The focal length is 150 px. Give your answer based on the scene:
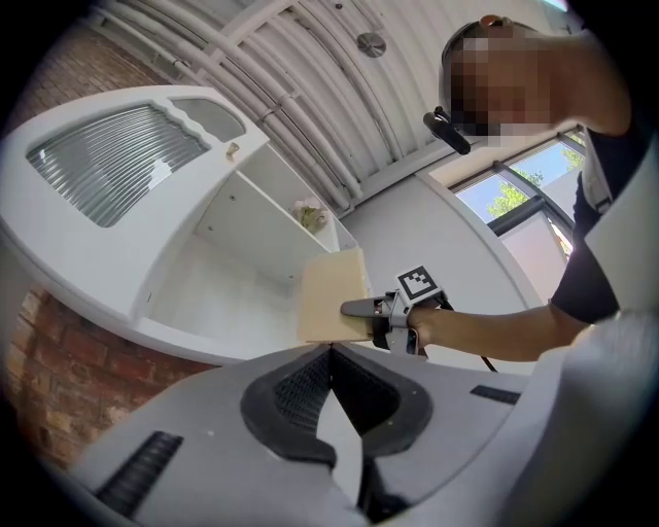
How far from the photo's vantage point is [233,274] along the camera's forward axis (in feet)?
1.462

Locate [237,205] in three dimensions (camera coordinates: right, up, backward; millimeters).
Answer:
(-241, 150, -354)

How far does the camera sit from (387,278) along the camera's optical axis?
116.9 cm

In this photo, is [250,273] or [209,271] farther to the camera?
[250,273]

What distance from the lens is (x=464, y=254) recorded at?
0.888 metres

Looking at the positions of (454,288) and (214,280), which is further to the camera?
(454,288)

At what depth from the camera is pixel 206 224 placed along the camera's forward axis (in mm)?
372

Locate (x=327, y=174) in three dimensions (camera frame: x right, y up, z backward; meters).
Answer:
(-0.024, 0.863, -1.390)

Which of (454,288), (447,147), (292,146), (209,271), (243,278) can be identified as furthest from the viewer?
(447,147)

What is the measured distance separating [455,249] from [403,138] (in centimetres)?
144.1

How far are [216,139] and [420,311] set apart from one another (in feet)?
1.789

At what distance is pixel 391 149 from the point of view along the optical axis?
1539 millimetres

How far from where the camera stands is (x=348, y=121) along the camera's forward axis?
4.197ft

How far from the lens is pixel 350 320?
1.011 ft

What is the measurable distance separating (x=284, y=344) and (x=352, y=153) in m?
1.897

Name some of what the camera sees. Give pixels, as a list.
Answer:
- window (515,185)

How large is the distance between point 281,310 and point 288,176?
56.8cm

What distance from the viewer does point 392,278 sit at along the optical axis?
1143 mm
